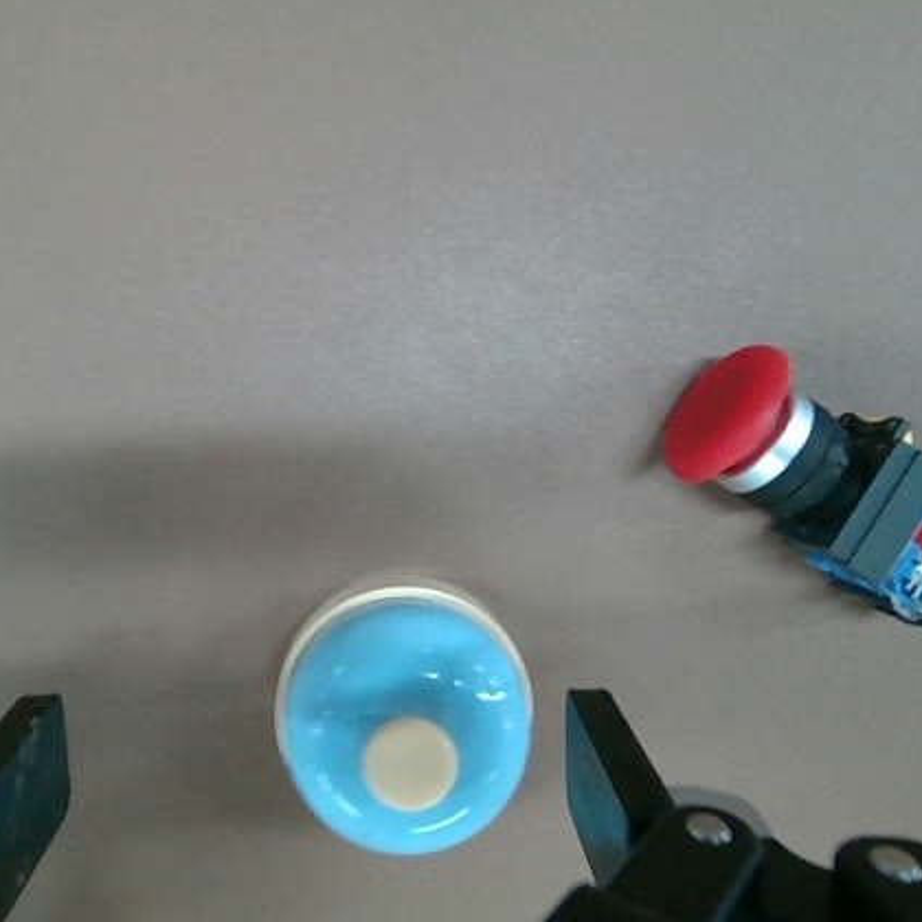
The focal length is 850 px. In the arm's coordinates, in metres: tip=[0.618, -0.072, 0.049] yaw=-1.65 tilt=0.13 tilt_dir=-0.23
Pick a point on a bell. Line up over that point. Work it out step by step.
Bell: pixel (400, 743)
Going straight down, the gripper lands at: (320, 659)
Offset right in the picture ≈ 0.018 m
Offset up in the picture ≈ -0.015 m
Picture right, in the arm's axes = (cos(yaw), sin(yaw)) = (cos(-1.65), sin(-1.65)) = (-0.079, -0.997)
Picture up, in the arm's axes = (-sin(yaw), cos(yaw)) = (0.997, -0.079)
Move = offset right × picture right + offset up × picture up = 0.018 × (-0.079, -0.997) + (-0.015) × (0.997, -0.079) = (-0.016, -0.017) m
Target = tip + move = (0.618, -0.072) + (-0.016, -0.017) = (0.602, -0.089) m
Distance to move = √((-0.016)² + (-0.017)²) = 0.023 m
Lined up before moving (within 0.02 m)? 0.023 ≥ 0.02, so no
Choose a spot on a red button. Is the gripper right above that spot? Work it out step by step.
Red button: pixel (736, 418)
Going straight down, the gripper lands at: (320, 659)
Offset right in the picture ≈ 0.096 m
Offset up in the picture ≈ 0.055 m
Picture right, in the arm's axes = (cos(yaw), sin(yaw)) = (cos(-1.65), sin(-1.65)) = (-0.079, -0.997)
Picture up, in the arm's axes = (-sin(yaw), cos(yaw)) = (0.997, -0.079)
Move = offset right × picture right + offset up × picture up = 0.096 × (-0.079, -0.997) + 0.055 × (0.997, -0.079) = (0.047, -0.100) m
Target = tip + move = (0.618, -0.072) + (0.047, -0.100) = (0.665, -0.172) m
Distance to move = √(0.047² + (-0.100)²) = 0.110 m
Lined up (within 0.02 m)? 0.110 ≥ 0.02, so no
